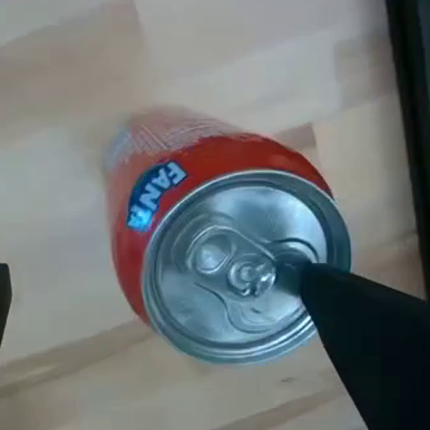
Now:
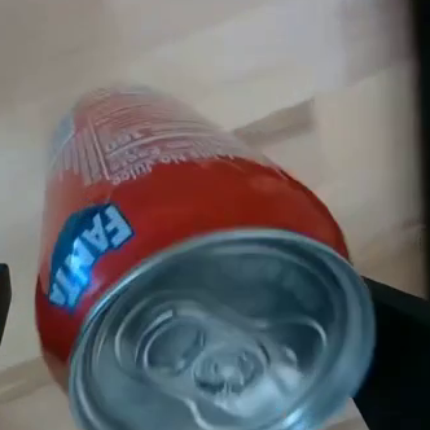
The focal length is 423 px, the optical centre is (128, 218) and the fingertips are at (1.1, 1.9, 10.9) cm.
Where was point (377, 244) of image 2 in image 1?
[380, 250]
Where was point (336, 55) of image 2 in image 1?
[331, 84]
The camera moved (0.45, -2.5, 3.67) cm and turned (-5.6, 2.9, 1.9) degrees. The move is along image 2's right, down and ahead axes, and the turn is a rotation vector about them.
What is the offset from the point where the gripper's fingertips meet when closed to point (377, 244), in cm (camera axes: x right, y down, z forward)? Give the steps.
Match in image 1: (380, 250)
Lens distortion: small
Corrected for the turn = (380, 250) rotated by (5.6, -2.9, -1.9) degrees = (352, 201)
Shift in y = 201 − 244 = -43 px
Pixels from centre = 201 − 218 = -17 px
Depth = (focal length × move down − pixels from centre × move ahead) ÷ shift = (423 × (-2.5) − (-17) × 3.67) ÷ (-43) = (-1057.5 − (-62.39)) ÷ (-43) = -995.11 ÷ (-43) = 23.1 cm
Right of the camera = (x − centre x) × depth ÷ focal length = (377 − 128) × 23.1 ÷ 423 = 13.6 cm
Down from the camera = (y − centre y) × depth ÷ focal length = (244 − 218) × 23.1 ÷ 423 = 1.4 cm
From the fingertips = (right, down, depth) − fingertips = (13.6, 1.4, 23.1) − (1.1, 1.9, 10.9) = (12.5, -0.5, 12.2) cm
Between the fingers? no
